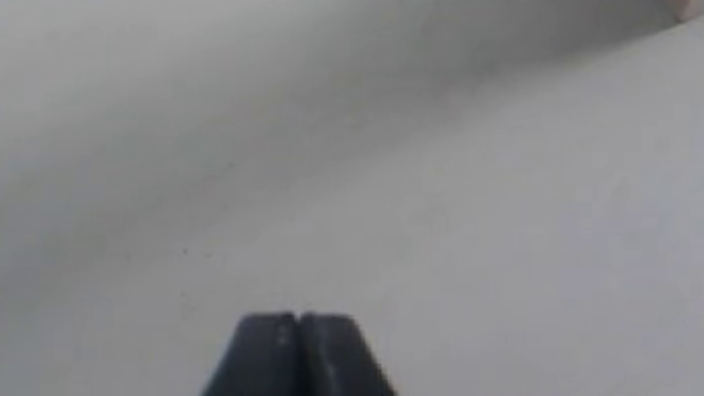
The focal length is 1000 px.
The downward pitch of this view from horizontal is 64°.
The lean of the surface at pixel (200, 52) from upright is 90°.
